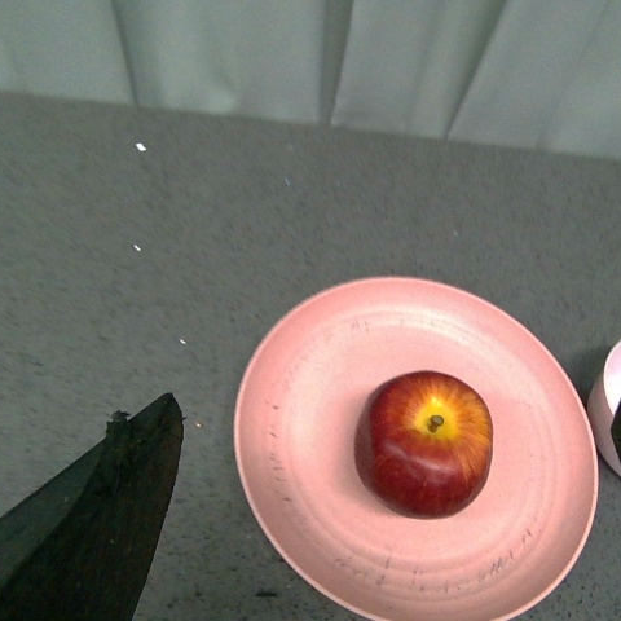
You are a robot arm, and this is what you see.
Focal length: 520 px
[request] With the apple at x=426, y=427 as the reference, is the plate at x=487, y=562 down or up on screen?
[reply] Down
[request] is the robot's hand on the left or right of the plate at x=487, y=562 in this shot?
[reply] Left
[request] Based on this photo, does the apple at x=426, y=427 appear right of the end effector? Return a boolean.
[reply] True
